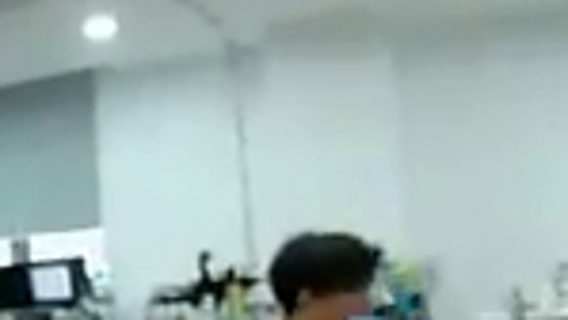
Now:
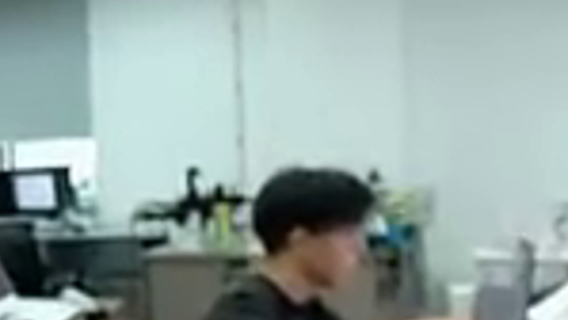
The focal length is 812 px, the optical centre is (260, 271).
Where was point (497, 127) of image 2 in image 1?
[494, 196]
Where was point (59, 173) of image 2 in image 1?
[73, 263]
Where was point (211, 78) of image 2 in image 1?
[217, 165]
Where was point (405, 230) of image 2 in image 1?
[411, 298]
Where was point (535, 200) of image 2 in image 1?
[534, 262]
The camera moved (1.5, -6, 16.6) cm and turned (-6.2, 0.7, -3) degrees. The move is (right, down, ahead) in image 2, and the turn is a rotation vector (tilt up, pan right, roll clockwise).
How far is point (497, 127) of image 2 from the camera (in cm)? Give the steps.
Match in image 1: (494, 196)
Lens distortion: too large to triangulate
Depth ≈ 480.4 cm
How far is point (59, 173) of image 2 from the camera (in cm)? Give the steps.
Match in image 1: (73, 263)
Lens distortion: too large to triangulate
Depth ≈ 540.1 cm
